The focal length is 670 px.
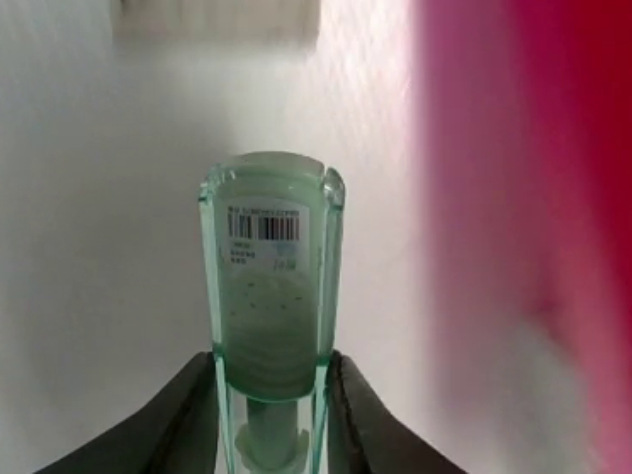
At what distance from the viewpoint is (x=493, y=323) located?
228mm

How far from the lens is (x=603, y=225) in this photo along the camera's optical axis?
0.481ft

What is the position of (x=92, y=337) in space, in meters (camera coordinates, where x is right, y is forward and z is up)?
(-0.072, 0.211, -0.032)

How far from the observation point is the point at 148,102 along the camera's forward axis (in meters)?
0.193

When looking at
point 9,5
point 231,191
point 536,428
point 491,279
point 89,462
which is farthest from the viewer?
point 536,428

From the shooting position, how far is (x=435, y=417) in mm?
236

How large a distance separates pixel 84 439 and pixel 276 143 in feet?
0.394

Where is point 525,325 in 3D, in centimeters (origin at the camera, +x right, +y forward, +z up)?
(7.2, 22.9, -3.1)

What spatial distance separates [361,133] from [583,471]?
13.2cm

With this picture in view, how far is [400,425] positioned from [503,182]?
131mm

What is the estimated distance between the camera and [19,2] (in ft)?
0.596

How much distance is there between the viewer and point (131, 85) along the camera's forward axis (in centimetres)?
19.1

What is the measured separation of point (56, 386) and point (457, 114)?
15.5 centimetres

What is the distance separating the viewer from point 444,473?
0.082 m

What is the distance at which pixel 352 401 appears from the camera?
0.112 metres

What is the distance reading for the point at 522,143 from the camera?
0.692ft

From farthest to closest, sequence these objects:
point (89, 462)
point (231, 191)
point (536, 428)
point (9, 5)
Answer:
point (536, 428)
point (9, 5)
point (231, 191)
point (89, 462)

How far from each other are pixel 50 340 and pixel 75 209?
45mm

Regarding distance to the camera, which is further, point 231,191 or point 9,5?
point 9,5

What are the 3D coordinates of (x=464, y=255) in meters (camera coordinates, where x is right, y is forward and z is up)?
(0.049, 0.219, -0.006)

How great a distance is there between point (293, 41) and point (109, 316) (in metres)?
0.102

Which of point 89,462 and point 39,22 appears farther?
point 39,22

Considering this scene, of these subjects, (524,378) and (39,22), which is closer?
(39,22)
